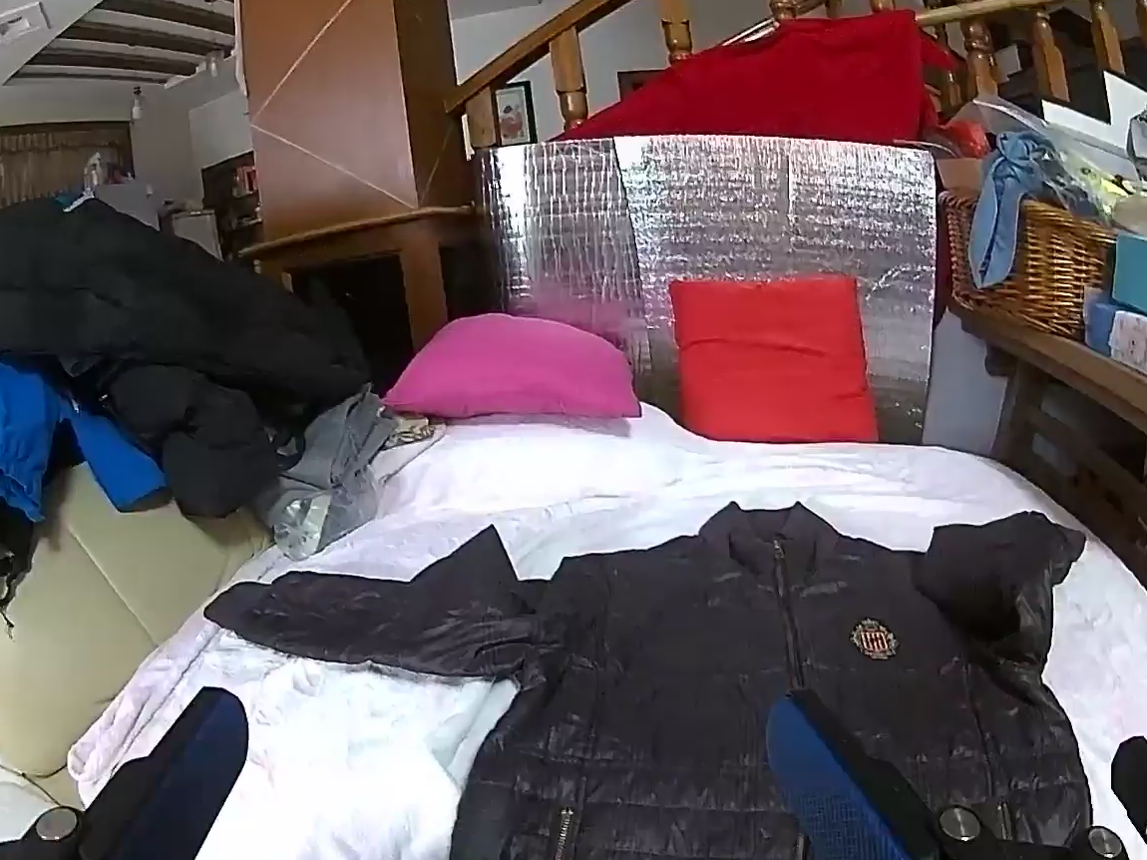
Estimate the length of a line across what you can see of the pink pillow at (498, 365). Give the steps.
Actual span ≈ 36.4 cm
Opposite edges: (408, 365), (627, 365)
Span in pixels = 627 - 408 = 219 px
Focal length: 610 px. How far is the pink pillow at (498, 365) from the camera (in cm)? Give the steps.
Depth = focal length · actual span / span in pixels = 610 · 36.4 / 219 = 101.4 cm
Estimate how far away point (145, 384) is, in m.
0.652
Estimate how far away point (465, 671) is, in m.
0.515
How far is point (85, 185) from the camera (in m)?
3.248
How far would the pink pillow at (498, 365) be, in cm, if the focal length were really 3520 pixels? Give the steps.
Depth = focal length · actual span / span in pixels = 3520 · 36.4 / 219 = 585.1 cm
